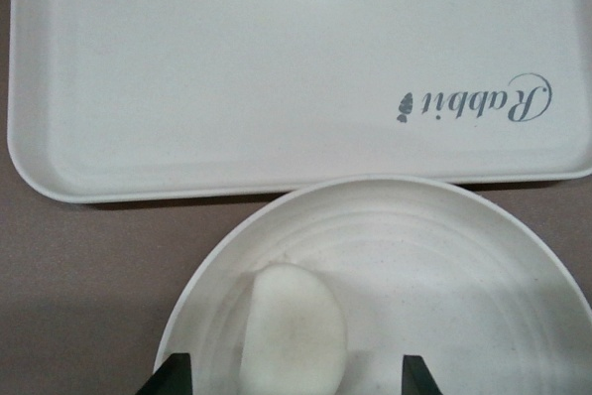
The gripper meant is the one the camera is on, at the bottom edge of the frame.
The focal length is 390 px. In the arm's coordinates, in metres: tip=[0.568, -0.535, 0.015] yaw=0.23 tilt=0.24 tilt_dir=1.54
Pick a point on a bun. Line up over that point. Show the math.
Bun: at (293, 339)
Spot straight below the gripper: (296, 379)
Gap right in the image ≈ -0.002 m
Gap up in the image ≈ 0.019 m
Image right, in the arm's axes = (cos(yaw), sin(yaw)) = (cos(0.23), sin(0.23)) = (0.974, 0.228)
Image up, in the arm's axes = (-sin(yaw), cos(yaw)) = (-0.228, 0.974)
Move = gap right × image right + gap up × image up = -0.002 × (0.974, 0.228) + 0.019 × (-0.228, 0.974) = (-0.006, 0.018) m
New position = tip + move = (0.568, -0.535) + (-0.006, 0.018) = (0.562, -0.517) m
Length of the move = √((-0.006)² + 0.018²) = 0.019 m
Lined up before the move (within 0.02 m)? 0.019 < 0.02, so yes
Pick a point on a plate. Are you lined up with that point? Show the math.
Plate: at (476, 291)
Spot straight below the gripper: (296, 379)
Gap right in the image ≈ 0.087 m
Gap up in the image ≈ 0.036 m
Image right, in the arm's axes = (cos(yaw), sin(yaw)) = (cos(0.23), sin(0.23)) = (0.974, 0.228)
Image up, in the arm's axes = (-sin(yaw), cos(yaw)) = (-0.228, 0.974)
Move = gap right × image right + gap up × image up = 0.087 × (0.974, 0.228) + 0.036 × (-0.228, 0.974) = (0.077, 0.055) m
New position = tip + move = (0.568, -0.535) + (0.077, 0.055) = (0.645, -0.480) m
Length of the move = √(0.077² + 0.055²) = 0.095 m
Lined up (within 0.02 m)? 0.095 ≥ 0.02, so no
